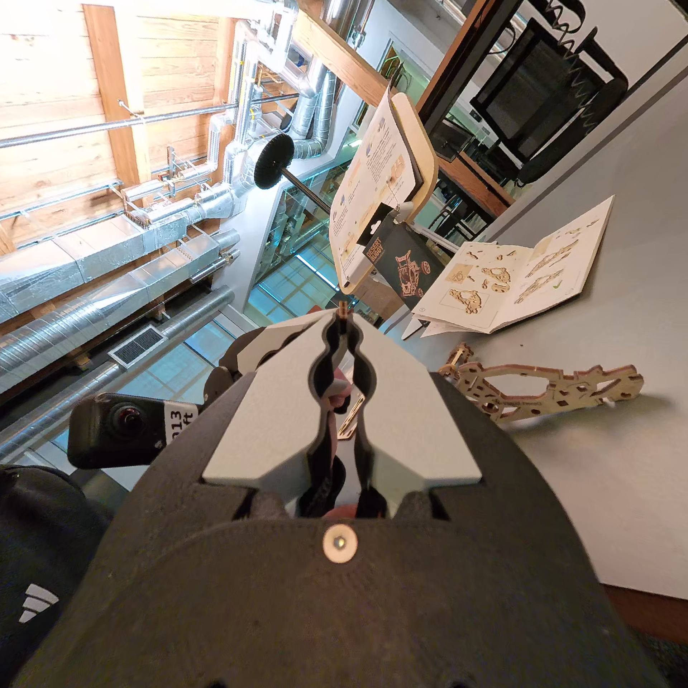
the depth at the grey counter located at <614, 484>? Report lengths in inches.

~4.6 in

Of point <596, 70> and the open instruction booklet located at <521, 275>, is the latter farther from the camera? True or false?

false

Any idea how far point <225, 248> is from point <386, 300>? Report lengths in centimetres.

~249.5 cm

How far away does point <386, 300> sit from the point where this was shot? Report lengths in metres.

~3.915 m

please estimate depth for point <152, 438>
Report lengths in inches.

~7.7 in

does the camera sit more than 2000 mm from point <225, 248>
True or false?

true

